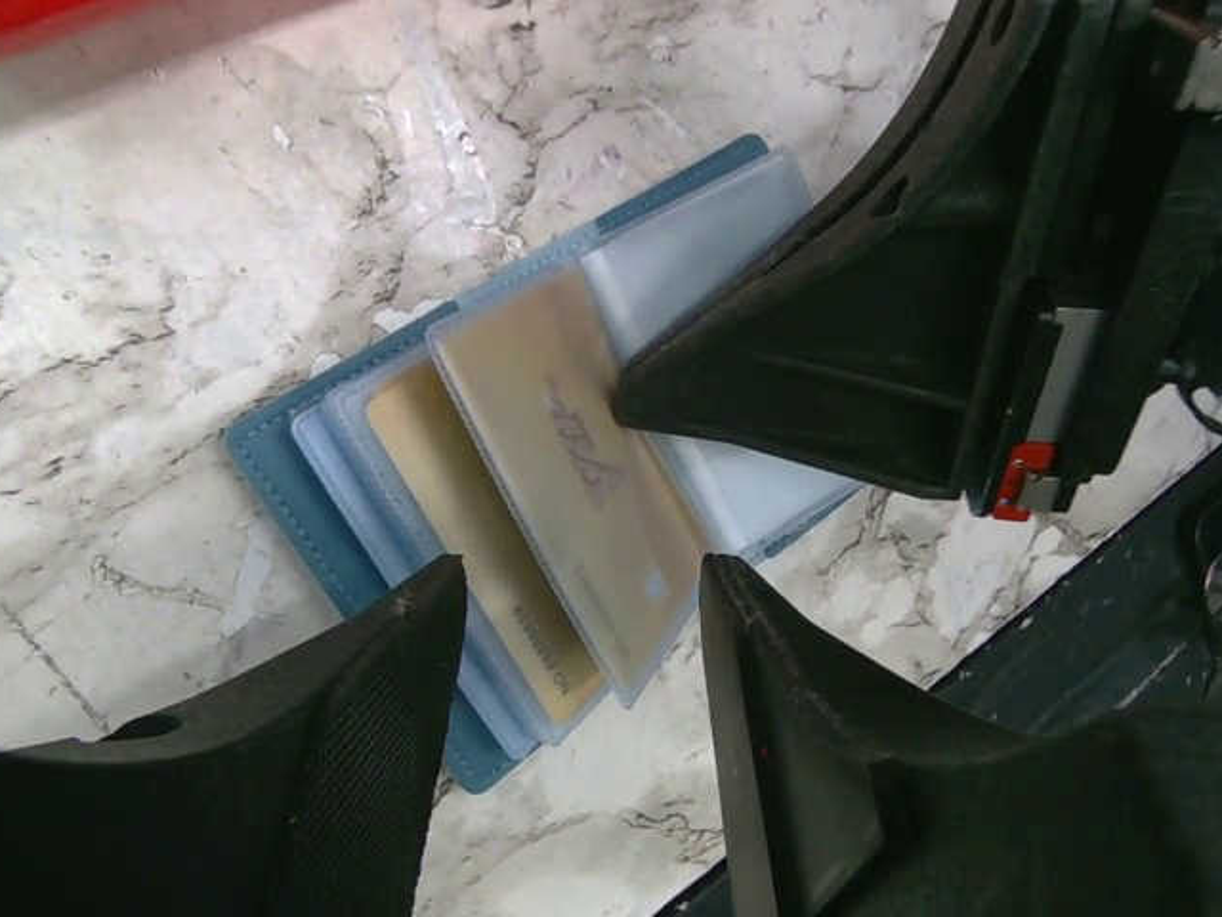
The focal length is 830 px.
**Question:** Please tell me how long the tan-gold credit card located at 527,358 is.
a. 9 cm b. 18 cm c. 4 cm
**Answer:** a.

**Question:** What depth does the camera see the tan-gold credit card located at 527,358 at?
a. 31 cm b. 51 cm c. 11 cm d. 18 cm
**Answer:** d.

